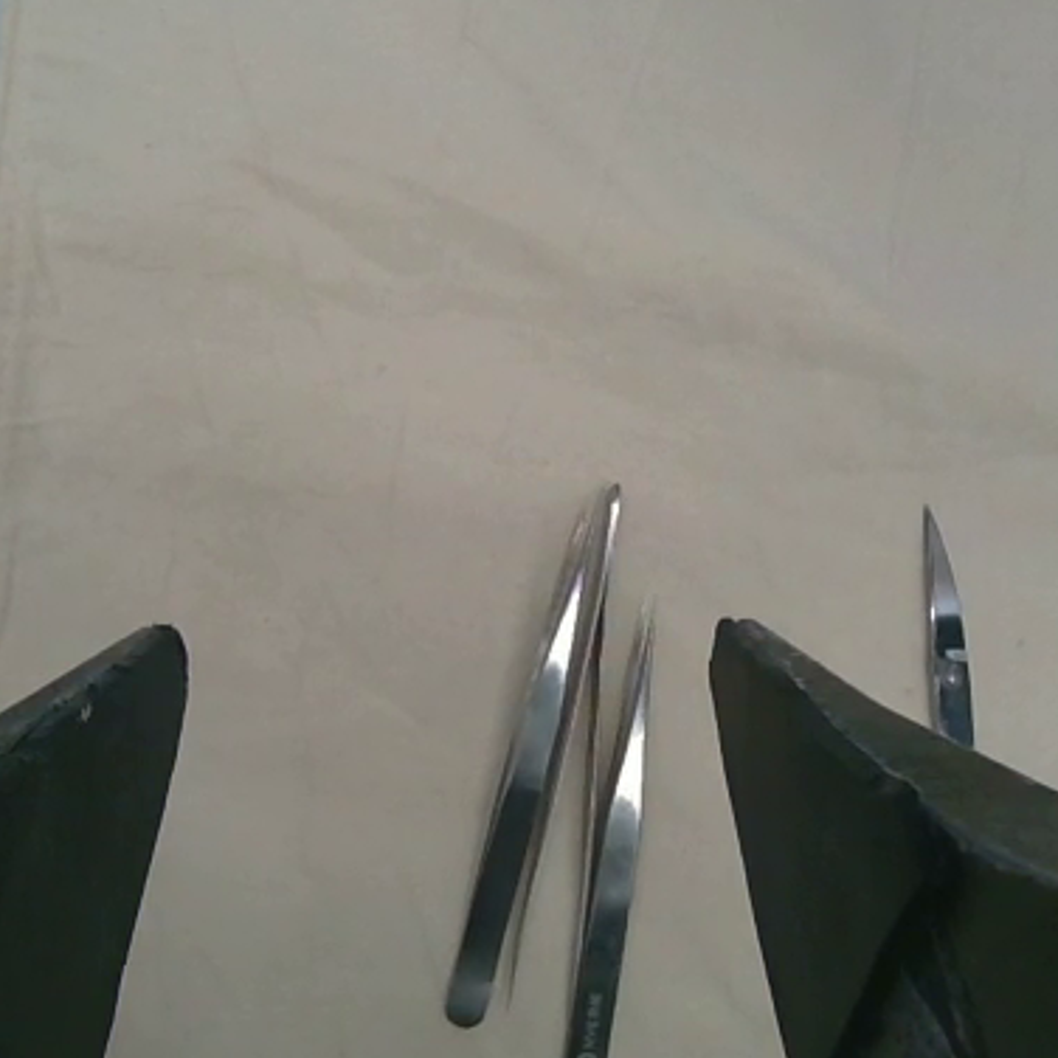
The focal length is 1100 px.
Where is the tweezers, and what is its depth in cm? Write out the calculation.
Position in the image: (578, 612)
Edges: (462, 1026), (618, 494)
Apparent size = sqrt((618 - 462)^2 + (1026 - 494)^2) = 554 px
True size ≈ 13.6 cm
Distance from the camera = focal length * true size / apparent size = 1100 * 13.6 / 554 = 27.0 cm
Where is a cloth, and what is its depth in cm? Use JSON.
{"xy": [482, 150], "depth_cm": 30.4}
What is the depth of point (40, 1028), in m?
0.099
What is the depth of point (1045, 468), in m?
0.313
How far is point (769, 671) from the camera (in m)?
0.121
